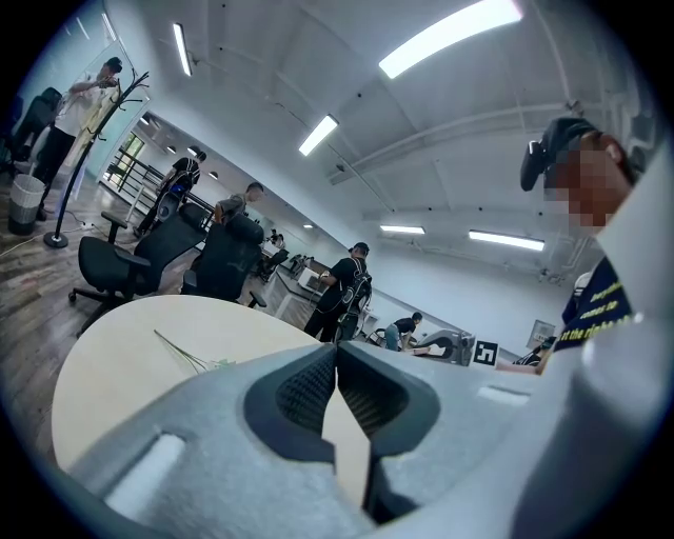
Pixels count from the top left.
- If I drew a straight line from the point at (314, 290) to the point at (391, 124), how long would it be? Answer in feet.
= 9.5
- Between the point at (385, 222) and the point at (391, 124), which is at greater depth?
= point at (385, 222)
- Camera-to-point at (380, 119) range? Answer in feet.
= 6.5
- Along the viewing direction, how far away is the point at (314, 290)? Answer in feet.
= 7.2
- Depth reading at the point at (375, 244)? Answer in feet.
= 18.1
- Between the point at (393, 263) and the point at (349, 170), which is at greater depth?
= point at (393, 263)
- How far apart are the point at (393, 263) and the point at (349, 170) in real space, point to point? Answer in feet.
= 10.2
